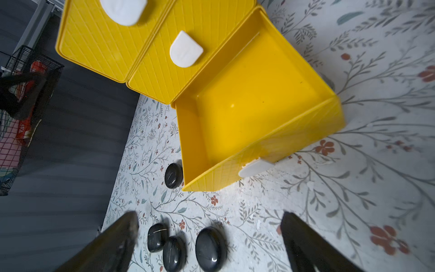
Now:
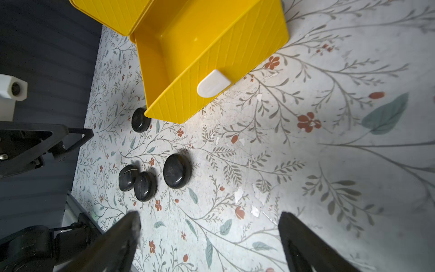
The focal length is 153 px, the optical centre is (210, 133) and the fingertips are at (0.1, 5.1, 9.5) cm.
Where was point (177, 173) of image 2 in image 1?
[212, 255]
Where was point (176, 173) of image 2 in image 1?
[210, 255]
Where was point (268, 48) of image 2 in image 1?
[320, 134]
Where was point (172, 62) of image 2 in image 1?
[207, 123]
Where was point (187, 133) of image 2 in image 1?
[222, 203]
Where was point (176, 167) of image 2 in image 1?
[210, 248]
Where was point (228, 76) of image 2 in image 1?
[272, 159]
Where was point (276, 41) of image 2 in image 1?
[330, 129]
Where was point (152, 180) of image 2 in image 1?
[182, 248]
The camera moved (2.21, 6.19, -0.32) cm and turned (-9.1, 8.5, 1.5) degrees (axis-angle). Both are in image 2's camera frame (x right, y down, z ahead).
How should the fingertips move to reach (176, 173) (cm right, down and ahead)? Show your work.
In image 1: (210, 255)
Lens distortion: small, but non-square pixels can throw off triangulation
Depth by eye ≈ 22.1 cm
Right of the camera ≈ -4.9 cm
Down from the camera ≈ 5.4 cm
From the fingertips = (right, down, depth) − fingertips = (-4.9, 5.4, 22.1) − (0.1, 5.1, 9.5) = (-5.0, 0.3, 12.6) cm
Between the fingers? no
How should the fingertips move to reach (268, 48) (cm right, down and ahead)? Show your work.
In image 1: (320, 134)
Lens distortion: small, but non-square pixels can throw off triangulation
Depth by eye ≈ 17.0 cm
Right of the camera ≈ 6.5 cm
Down from the camera ≈ -8.8 cm
From the fingertips = (right, down, depth) − fingertips = (6.5, -8.8, 17.0) − (0.1, 5.1, 9.5) = (6.4, -13.9, 7.5) cm
Between the fingers? no
